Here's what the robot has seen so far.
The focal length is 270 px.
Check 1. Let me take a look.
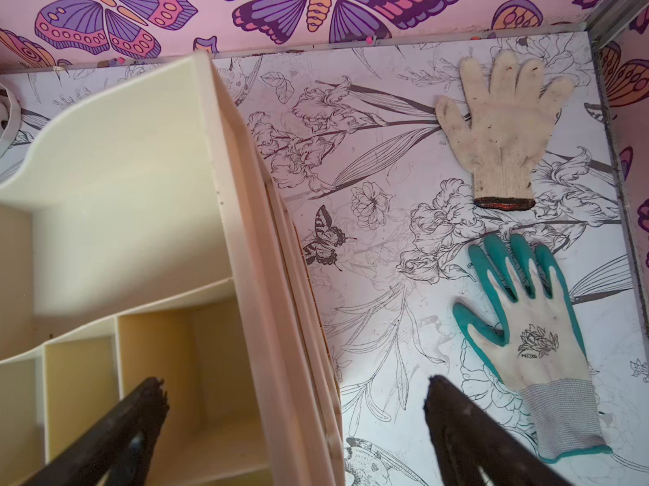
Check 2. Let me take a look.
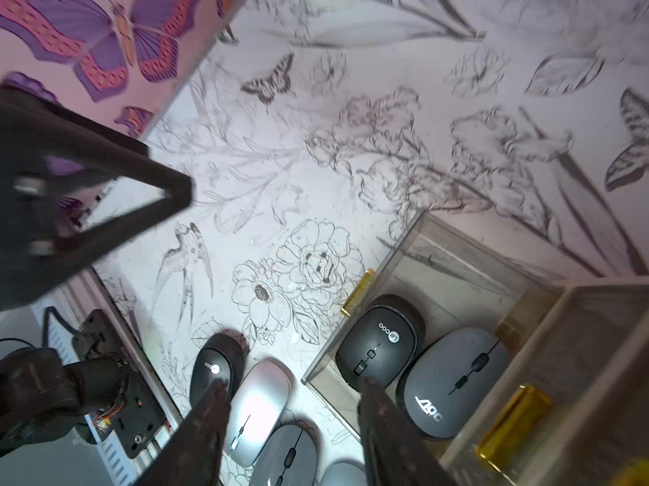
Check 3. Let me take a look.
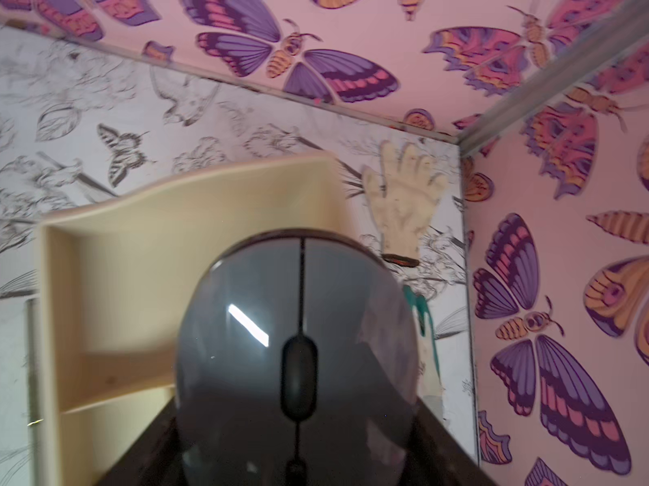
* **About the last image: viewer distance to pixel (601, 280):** 388 millimetres.
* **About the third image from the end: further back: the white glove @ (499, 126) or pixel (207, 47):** Pixel (207, 47).
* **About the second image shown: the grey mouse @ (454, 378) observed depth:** 250 millimetres.
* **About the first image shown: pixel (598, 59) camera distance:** 420 millimetres.
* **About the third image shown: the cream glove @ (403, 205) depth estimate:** 503 millimetres.
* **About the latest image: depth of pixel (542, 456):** 422 millimetres.
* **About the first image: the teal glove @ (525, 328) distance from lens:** 337 millimetres.
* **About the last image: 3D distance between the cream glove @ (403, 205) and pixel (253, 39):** 354 millimetres.
